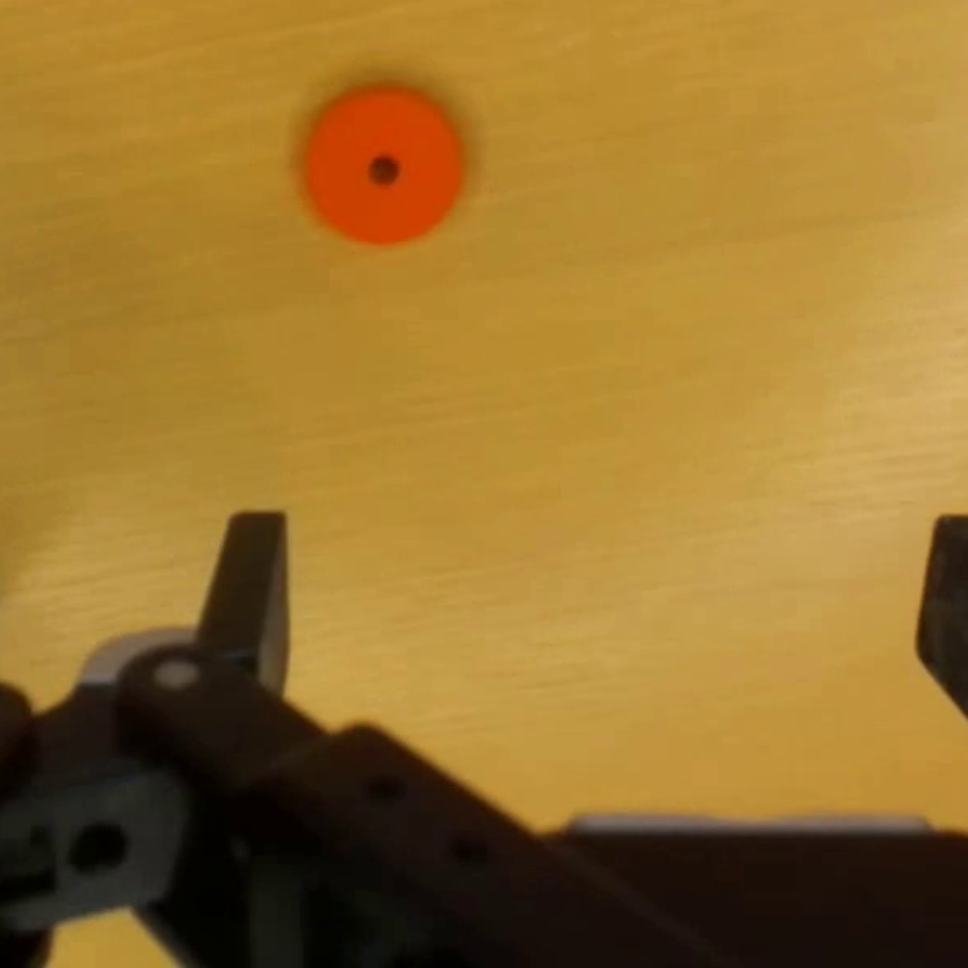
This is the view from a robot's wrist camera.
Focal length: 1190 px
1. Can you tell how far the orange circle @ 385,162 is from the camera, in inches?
about 11.0 inches
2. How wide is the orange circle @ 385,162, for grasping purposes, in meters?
about 0.036 meters
